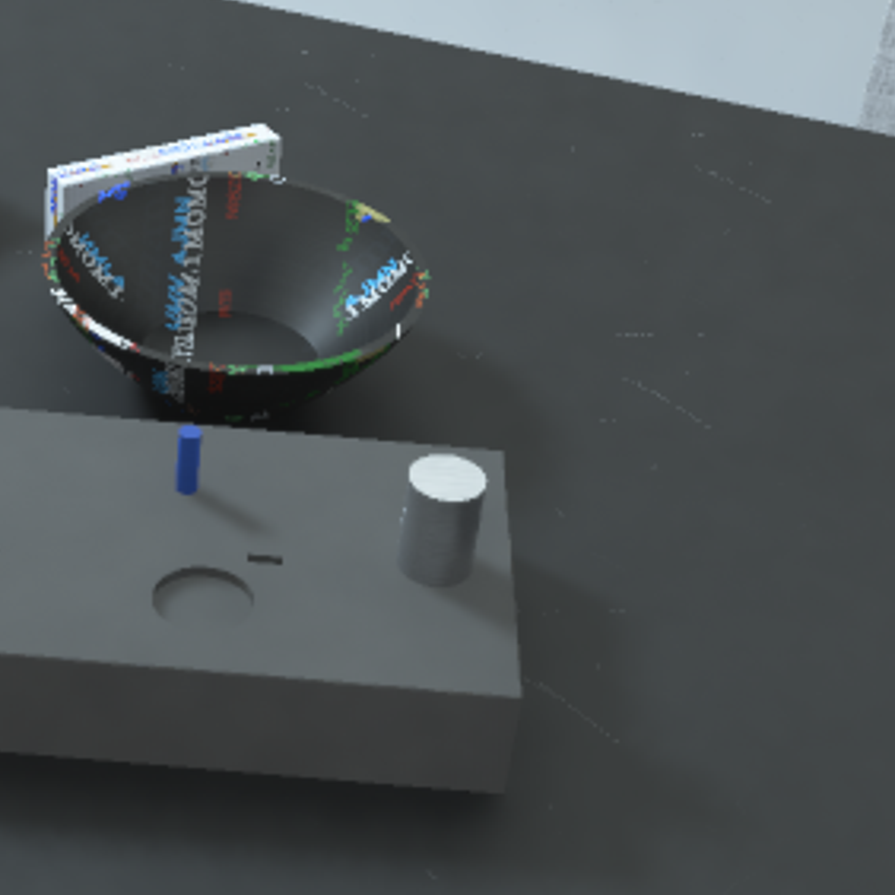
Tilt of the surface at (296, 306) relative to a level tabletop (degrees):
45
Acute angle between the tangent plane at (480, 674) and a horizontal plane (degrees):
0
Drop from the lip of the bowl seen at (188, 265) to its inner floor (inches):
1.8
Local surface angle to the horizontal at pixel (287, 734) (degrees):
90
